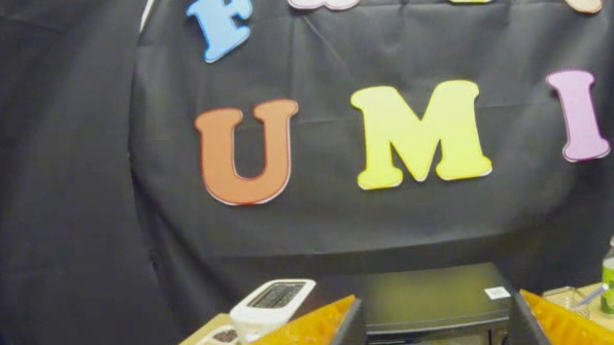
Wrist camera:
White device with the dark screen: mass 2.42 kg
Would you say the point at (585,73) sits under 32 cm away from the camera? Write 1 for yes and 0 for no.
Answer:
0
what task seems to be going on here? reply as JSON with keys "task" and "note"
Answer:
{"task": "unclear", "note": "open gripper facing a black boxy appliance, no manipulation visible yet"}
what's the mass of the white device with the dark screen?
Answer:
2.42 kg
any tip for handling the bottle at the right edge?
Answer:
Keep upright, grip gently
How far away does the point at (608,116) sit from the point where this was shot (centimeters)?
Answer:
66.3 cm
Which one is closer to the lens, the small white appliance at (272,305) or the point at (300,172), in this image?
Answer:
the small white appliance at (272,305)
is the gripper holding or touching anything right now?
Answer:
No, the jaws look open with nothing held between them.
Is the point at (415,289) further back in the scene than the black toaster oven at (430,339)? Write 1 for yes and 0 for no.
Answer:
1
